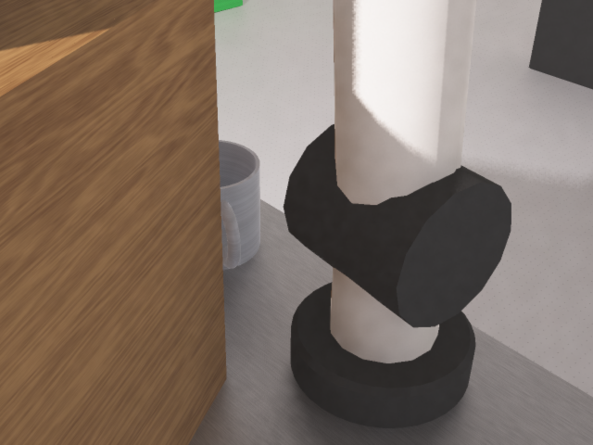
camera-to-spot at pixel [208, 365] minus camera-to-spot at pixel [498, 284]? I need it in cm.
-120.9 centimetres

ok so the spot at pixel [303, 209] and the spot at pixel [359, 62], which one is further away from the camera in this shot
the spot at pixel [303, 209]

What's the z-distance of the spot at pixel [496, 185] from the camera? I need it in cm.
44.1 centimetres

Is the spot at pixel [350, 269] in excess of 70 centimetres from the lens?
no

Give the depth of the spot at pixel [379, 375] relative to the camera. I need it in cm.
49.1 centimetres

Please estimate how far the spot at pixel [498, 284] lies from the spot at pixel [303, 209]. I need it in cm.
130.5 centimetres

